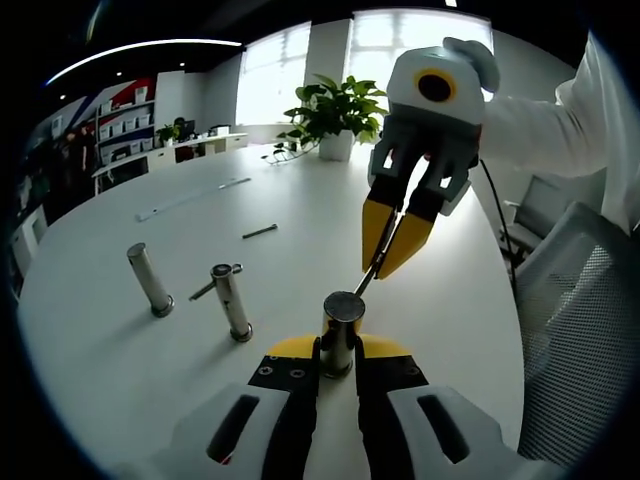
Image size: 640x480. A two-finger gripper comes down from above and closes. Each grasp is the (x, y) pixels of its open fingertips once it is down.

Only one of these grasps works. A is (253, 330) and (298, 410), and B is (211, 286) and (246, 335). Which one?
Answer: B

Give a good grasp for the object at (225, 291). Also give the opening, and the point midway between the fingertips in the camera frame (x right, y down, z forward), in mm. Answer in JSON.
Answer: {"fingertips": [[186, 322], [260, 291]], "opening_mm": 58, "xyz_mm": [-72, 41, 122]}

